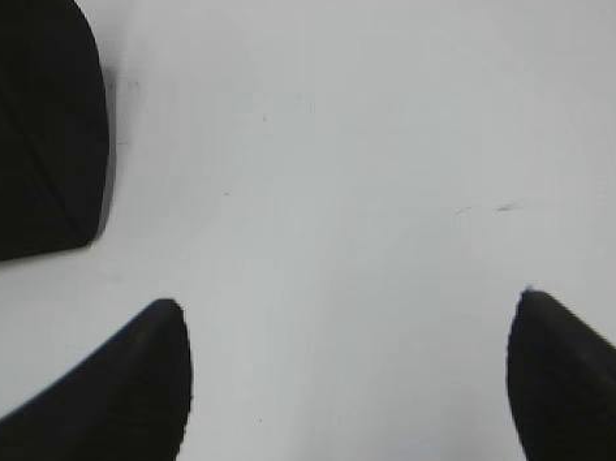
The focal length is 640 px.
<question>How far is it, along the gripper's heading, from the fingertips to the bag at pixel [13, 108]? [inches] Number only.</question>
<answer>7.3</answer>
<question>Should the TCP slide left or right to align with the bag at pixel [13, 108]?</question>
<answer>left</answer>
